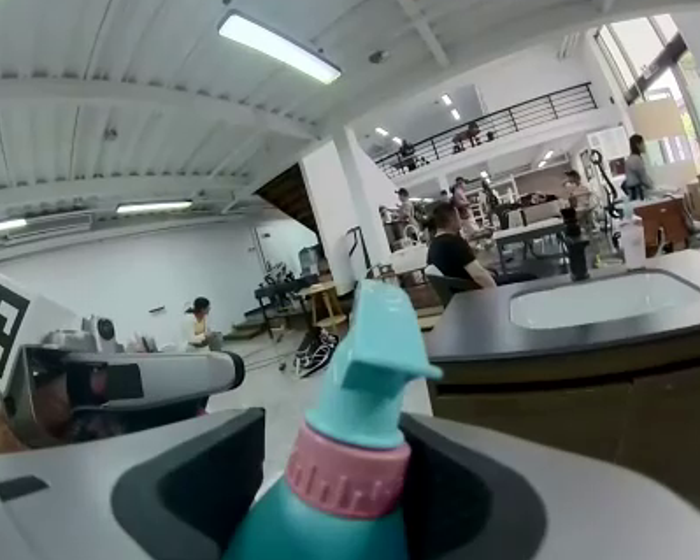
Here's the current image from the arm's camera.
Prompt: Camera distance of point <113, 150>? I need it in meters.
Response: The distance between the lens and point <113, 150> is 2.12m.

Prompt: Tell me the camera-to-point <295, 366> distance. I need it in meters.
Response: Point <295, 366> is at a depth of 2.75m.

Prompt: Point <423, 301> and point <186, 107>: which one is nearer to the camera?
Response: Weighing point <423, 301> against point <186, 107> for camera distance, the nearer is point <186, 107>.

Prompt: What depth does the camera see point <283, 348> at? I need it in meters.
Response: The range from the camera to point <283, 348> is 3.57m.

